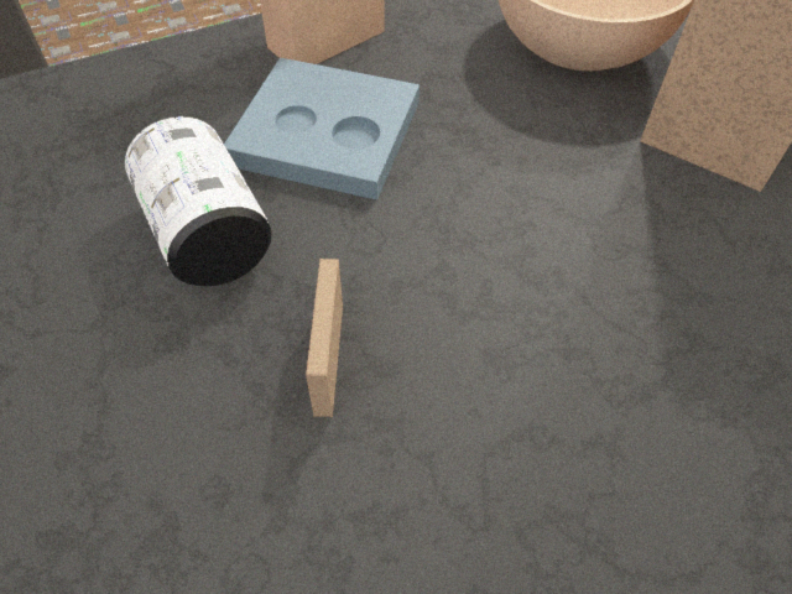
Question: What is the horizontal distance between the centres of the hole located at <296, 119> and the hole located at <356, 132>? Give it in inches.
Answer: 2.1 inches.

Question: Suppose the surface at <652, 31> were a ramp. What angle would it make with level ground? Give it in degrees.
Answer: 85 deg.

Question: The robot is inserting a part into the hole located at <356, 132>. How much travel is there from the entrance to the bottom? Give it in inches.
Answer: 0.4 inches.

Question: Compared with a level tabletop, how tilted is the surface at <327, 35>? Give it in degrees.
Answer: 90 deg.

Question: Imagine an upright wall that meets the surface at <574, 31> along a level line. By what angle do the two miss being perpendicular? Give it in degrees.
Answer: 86 deg.

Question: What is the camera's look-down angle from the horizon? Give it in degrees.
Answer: 54 deg.

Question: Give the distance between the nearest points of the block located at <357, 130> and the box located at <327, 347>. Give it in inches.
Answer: 4.2 inches.

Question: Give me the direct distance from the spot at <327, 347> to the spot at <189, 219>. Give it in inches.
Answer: 5.0 inches.

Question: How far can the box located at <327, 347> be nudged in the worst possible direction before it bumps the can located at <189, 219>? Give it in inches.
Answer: 2.1 inches.

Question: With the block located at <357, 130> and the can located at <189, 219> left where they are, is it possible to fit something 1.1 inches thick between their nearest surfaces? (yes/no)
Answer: No.

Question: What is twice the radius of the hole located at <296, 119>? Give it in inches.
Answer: 1.4 inches.

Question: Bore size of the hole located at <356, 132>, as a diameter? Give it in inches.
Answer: 1.6 inches.

